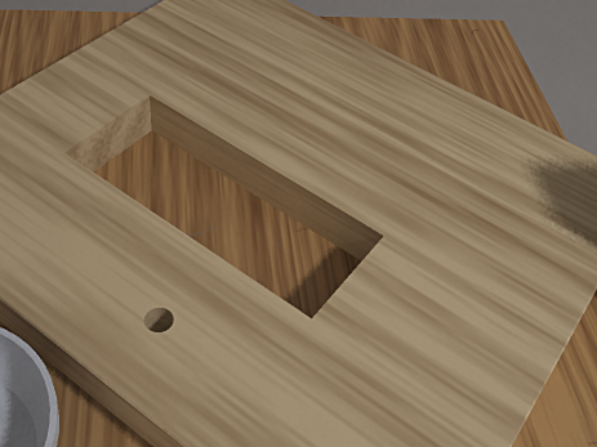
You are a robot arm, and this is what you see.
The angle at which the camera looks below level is 49°.
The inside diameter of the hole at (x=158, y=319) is 0.008 metres.
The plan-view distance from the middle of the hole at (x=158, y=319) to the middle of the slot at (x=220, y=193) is 0.049 metres.
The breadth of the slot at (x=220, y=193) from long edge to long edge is 0.039 metres.
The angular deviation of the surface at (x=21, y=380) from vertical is 31°.
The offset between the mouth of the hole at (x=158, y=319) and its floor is 0.008 metres.
